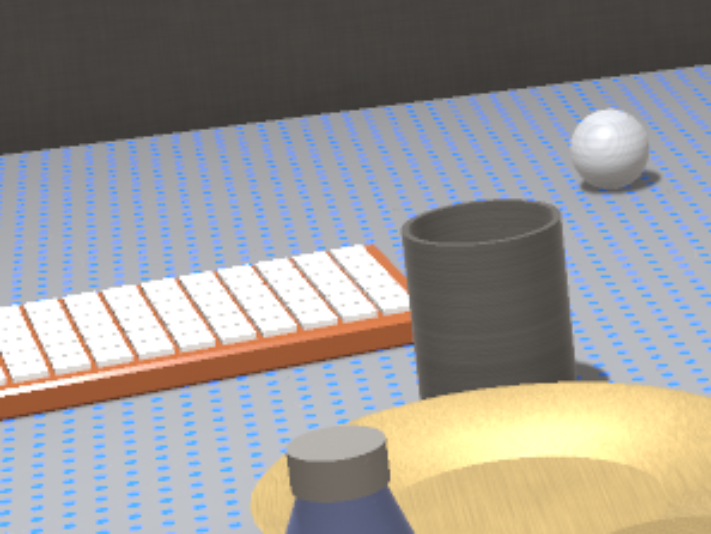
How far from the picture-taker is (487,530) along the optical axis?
115.0 cm

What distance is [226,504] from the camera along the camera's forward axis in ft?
4.01

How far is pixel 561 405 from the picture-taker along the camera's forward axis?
1241mm

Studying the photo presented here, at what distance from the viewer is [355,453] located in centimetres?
89.2

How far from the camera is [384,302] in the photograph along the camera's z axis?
140.1 cm
